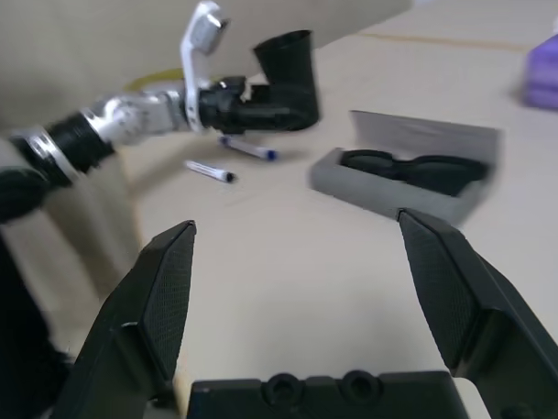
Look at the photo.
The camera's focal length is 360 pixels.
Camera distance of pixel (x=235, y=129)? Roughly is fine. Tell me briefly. It's roughly 419 mm from the lens.
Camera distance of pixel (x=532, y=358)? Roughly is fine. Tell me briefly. It's roughly 68 mm from the lens.
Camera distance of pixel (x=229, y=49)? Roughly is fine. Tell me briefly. It's roughly 1117 mm from the lens.
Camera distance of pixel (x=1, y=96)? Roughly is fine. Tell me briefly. It's roughly 974 mm from the lens.
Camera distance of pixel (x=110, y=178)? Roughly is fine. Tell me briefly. It's roughly 1116 mm from the lens.
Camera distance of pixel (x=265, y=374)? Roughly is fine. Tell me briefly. It's roughly 239 mm from the lens.
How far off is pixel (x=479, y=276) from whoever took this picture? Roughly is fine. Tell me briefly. It's 84 mm away.
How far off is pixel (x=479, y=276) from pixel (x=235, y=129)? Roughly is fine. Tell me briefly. 365 mm
